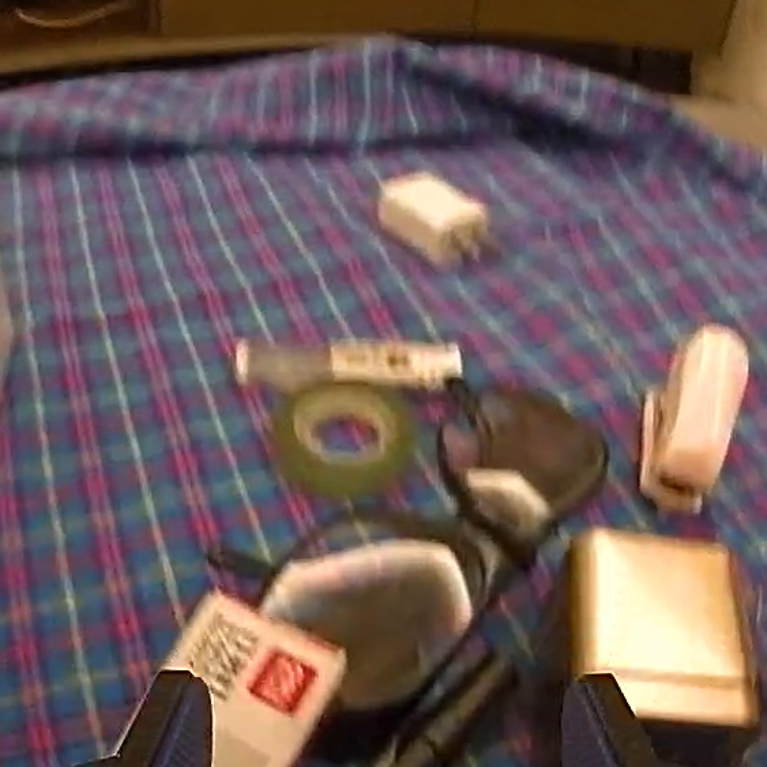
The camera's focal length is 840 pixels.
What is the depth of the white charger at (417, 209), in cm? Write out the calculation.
True size ≈ 5.4 cm
Endpoints: (378, 186), (482, 247)
Size in the image = √((482 − 378)² + (247 − 186)²) = 121 px
Distance from the camera = focal length × true size ÷ size in the image = 840 × 5.4 ÷ 121 = 37.5 cm
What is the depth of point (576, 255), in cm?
36.5
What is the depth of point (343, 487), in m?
0.260
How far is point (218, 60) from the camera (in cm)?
134.8
